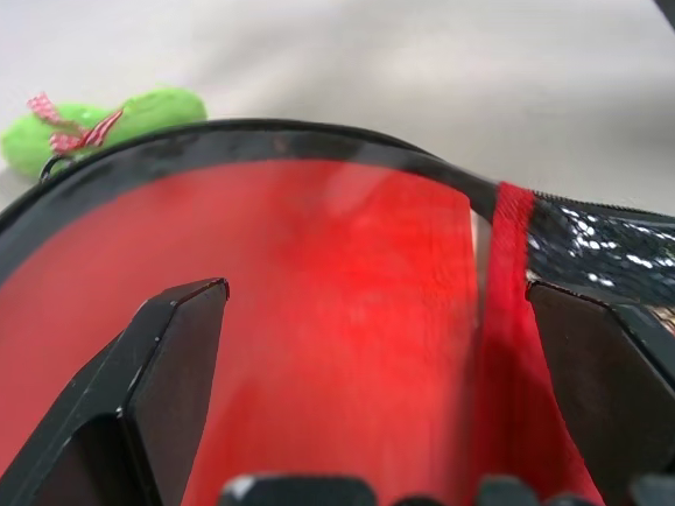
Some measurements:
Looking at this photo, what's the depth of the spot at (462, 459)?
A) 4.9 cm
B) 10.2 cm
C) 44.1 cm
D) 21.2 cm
B)
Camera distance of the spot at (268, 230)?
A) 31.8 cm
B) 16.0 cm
B)
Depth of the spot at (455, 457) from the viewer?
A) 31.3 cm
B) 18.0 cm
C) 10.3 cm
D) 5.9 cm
C)
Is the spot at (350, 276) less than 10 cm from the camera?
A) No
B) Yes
A)
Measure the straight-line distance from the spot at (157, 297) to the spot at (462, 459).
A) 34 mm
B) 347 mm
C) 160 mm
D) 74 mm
D)
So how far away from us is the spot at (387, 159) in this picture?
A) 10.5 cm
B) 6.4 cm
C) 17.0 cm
C)
